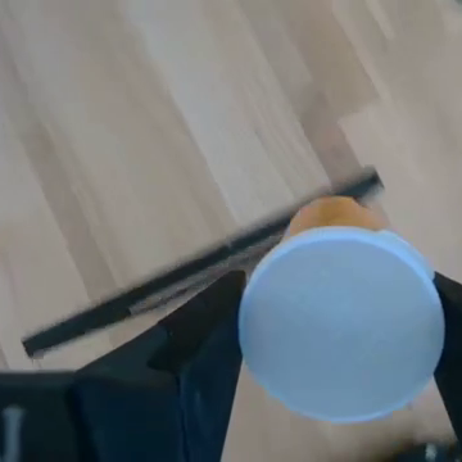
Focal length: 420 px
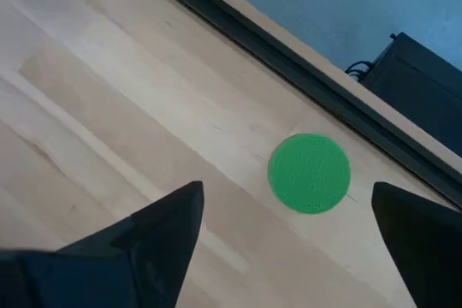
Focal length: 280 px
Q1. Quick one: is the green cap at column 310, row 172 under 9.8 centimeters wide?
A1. Yes.

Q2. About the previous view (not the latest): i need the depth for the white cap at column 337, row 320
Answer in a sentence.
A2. I'd say 8.7 centimeters.

